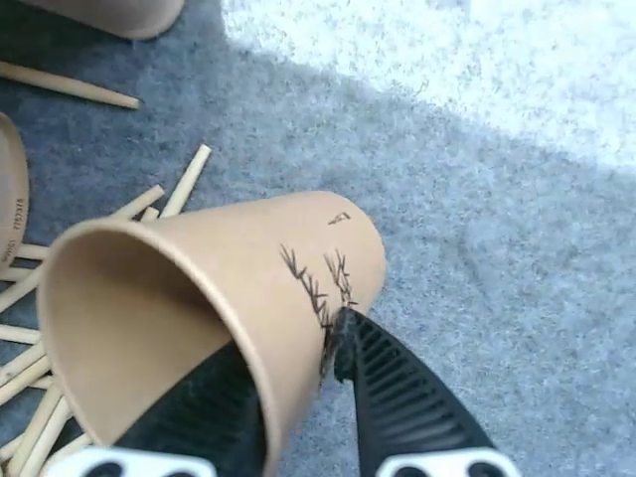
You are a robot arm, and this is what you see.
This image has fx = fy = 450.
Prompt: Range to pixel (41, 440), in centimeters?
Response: Roughly 17.1 cm from the viewpoint.

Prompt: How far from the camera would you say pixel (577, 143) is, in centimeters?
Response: Roughly 18.9 cm.

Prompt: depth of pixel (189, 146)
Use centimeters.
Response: Approximately 17.5 cm.

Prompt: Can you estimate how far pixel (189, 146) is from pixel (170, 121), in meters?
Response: Around 0.011 m, point to point.

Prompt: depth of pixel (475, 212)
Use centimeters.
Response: Roughly 18.9 cm.

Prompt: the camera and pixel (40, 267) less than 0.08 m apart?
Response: no

